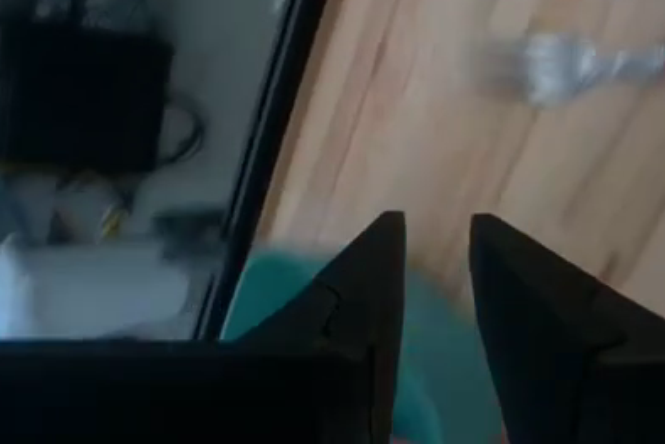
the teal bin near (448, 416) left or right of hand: Right.
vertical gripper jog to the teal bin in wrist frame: Down by 0.120 meters.
